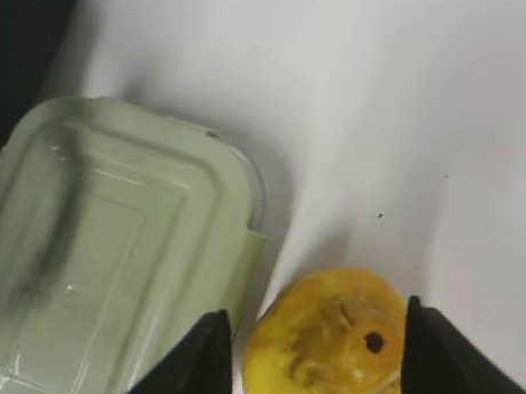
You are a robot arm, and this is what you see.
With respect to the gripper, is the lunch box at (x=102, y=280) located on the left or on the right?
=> left
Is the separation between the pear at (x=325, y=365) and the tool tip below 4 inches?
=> yes
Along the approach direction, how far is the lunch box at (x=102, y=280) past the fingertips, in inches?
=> 3.3
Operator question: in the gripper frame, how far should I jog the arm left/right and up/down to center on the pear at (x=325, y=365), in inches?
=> 0.1 right and 1.6 down
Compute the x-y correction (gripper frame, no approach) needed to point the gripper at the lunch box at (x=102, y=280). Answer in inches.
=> 3.0 left and 1.2 down
